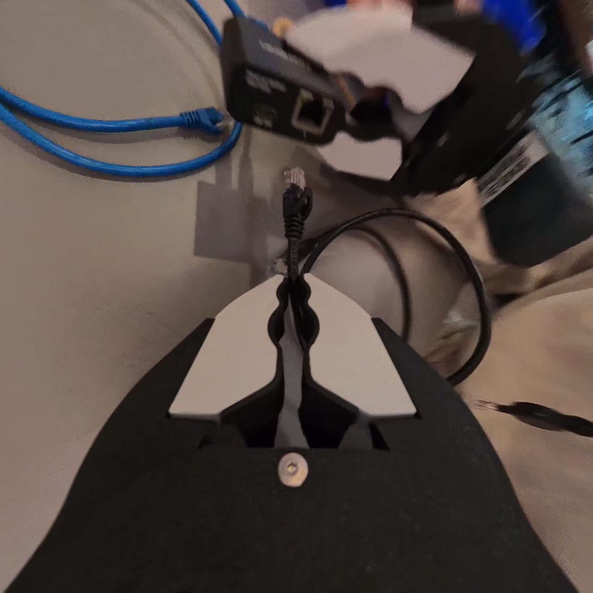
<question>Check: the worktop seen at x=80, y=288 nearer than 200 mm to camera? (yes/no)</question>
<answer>Yes.</answer>
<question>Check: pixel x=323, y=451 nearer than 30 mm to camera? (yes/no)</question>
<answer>No.</answer>
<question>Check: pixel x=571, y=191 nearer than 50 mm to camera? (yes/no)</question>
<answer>No.</answer>
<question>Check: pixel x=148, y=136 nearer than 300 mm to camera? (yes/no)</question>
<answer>Yes.</answer>
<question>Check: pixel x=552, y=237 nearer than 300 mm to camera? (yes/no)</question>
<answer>Yes.</answer>
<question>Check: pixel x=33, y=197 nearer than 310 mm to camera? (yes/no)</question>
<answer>Yes.</answer>
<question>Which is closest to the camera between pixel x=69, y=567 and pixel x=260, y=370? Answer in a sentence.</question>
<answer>Pixel x=69, y=567 sits closer.</answer>
